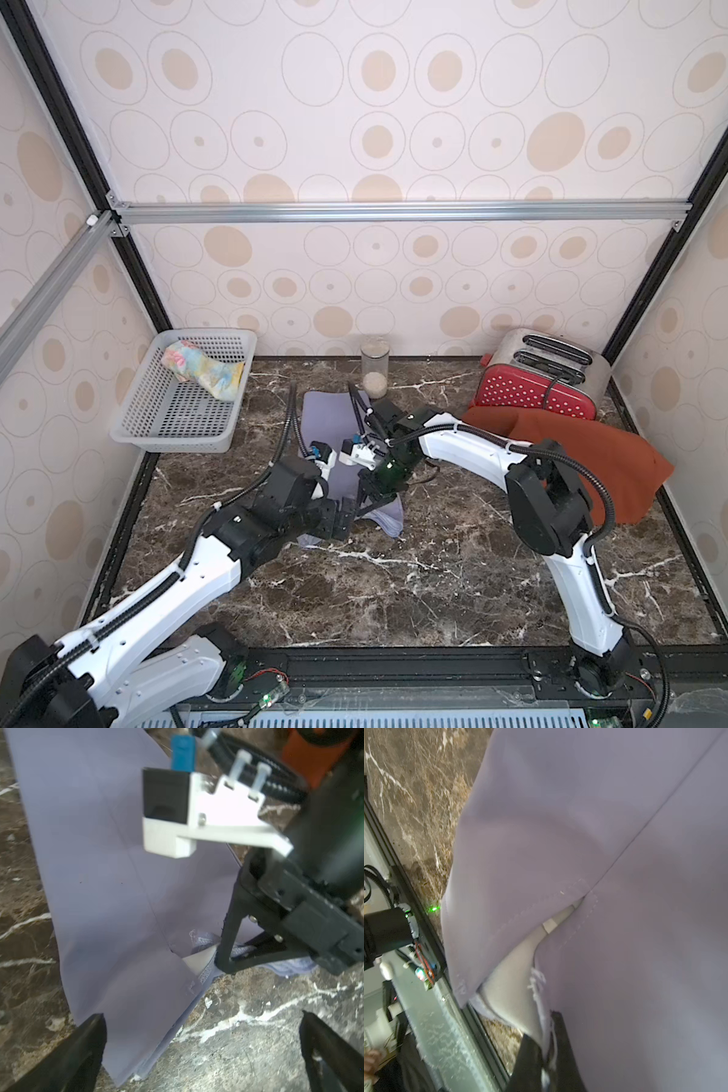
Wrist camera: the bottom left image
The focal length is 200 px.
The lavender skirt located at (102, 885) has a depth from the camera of 23.8 centimeters.
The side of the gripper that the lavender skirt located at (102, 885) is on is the left.
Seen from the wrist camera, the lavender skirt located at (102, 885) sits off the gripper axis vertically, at 0.4 centimeters up.
